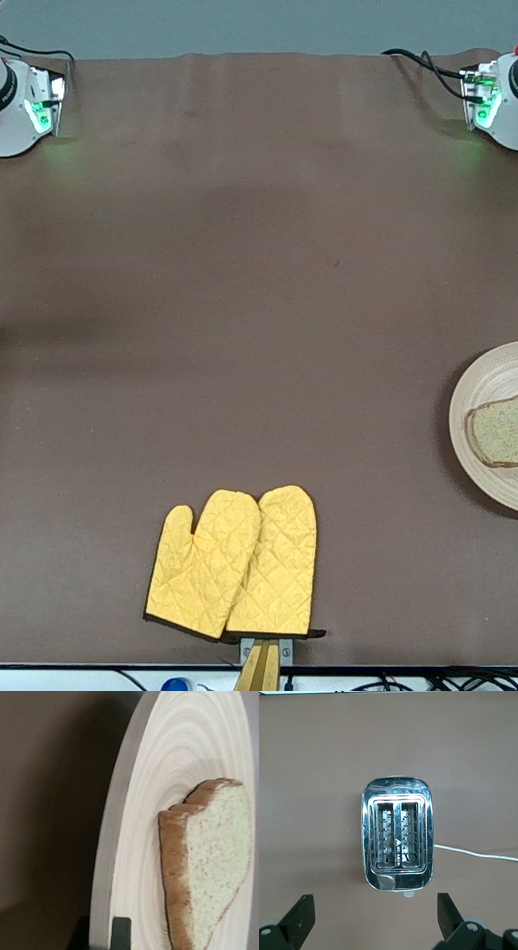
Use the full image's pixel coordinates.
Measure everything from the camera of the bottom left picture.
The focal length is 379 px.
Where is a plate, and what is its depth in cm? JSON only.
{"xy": [191, 719], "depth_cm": 24.1}
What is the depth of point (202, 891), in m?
0.248
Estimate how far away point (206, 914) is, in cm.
25.2
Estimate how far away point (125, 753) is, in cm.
15.4
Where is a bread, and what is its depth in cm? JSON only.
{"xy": [211, 861], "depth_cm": 25.7}
